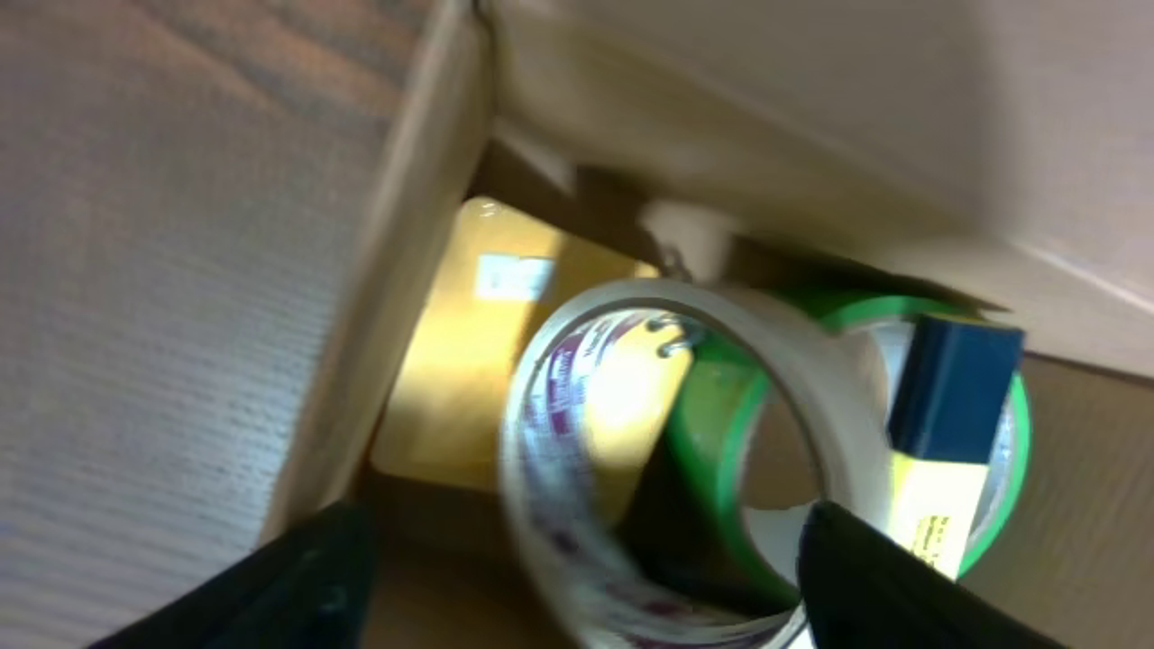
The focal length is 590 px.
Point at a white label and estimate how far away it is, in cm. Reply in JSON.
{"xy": [511, 276], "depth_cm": 17.6}
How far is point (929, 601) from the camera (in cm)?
6.3
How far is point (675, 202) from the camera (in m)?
0.17
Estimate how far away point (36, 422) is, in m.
0.16
